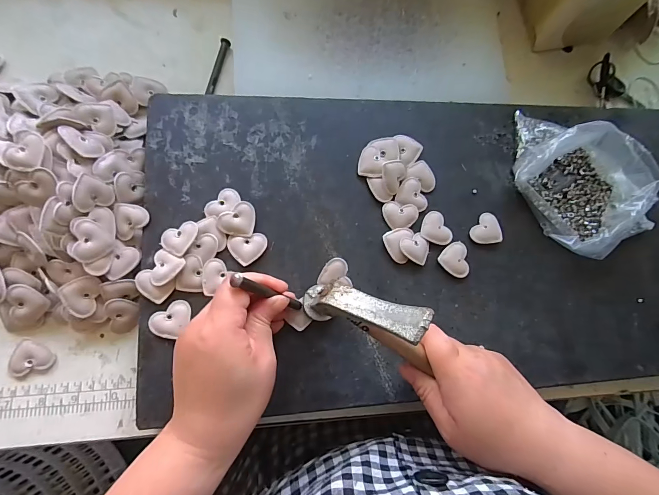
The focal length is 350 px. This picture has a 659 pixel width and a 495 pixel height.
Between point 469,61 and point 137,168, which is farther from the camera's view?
point 469,61

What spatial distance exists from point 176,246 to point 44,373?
0.522ft

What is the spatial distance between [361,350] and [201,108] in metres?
0.272

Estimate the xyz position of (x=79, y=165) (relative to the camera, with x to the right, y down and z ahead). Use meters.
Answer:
(-0.206, -0.067, 0.309)

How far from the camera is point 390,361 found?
31.3cm

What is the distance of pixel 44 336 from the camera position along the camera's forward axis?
31.9 cm

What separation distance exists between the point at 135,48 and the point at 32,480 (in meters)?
0.863

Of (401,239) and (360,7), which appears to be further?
(360,7)

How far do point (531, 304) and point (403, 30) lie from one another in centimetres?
32.2

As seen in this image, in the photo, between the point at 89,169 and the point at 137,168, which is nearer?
the point at 89,169

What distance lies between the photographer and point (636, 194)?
0.329 meters

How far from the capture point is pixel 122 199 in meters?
0.330

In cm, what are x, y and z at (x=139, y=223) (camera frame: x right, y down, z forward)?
(-16.5, -2.0, 32.1)

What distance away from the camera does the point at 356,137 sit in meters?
0.358

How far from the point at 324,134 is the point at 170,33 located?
0.662 ft

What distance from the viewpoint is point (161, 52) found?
390 millimetres

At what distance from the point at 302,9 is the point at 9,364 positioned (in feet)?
1.423

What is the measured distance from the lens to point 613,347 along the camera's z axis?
1.076 ft

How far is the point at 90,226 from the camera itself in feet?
0.982

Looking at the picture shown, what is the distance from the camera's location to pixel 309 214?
0.338m

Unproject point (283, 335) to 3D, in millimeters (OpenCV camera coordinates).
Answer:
(-39, 78, 309)
